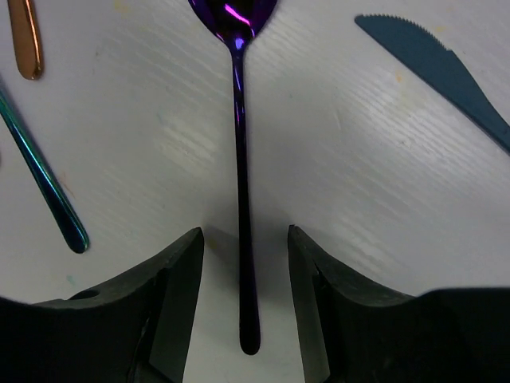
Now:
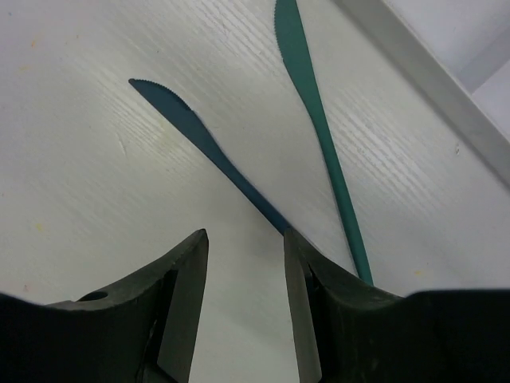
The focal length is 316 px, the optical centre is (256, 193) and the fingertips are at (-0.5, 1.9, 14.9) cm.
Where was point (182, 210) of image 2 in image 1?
[420, 195]
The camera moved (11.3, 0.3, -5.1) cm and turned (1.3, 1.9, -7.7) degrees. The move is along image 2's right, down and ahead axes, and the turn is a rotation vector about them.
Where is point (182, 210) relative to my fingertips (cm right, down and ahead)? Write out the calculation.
Match in image 1: (420, 195)
Lens distortion: small
Corrected for the turn = (420, 195) rotated by (-1.3, -1.9, 7.7) degrees = (405, 223)
Shift in x = 405 − 182 = 223 px
Pixels from centre = 405 − 256 = 149 px
Depth = (focal length × move right − pixels from centre × move ahead) / shift = (316 × 11.3 − 149 × (-5.1)) / 223 = (3570.8 − (-759.9)) / 223 = 4330.7 / 223 = 19.4 cm
Right of the camera = (x − centre x) × depth / focal length = (182 − 256) × 19.4 / 316 = -4.5 cm
Down from the camera = (y − centre y) × depth / focal length = (210 − 193) × 19.4 / 316 = 1.0 cm
Offset = (right, down, depth) − fingertips = (-4.5, 1.0, 19.4) − (-0.5, 1.9, 14.9) = (-4.0, -0.9, 4.5) cm
Between the fingers? no
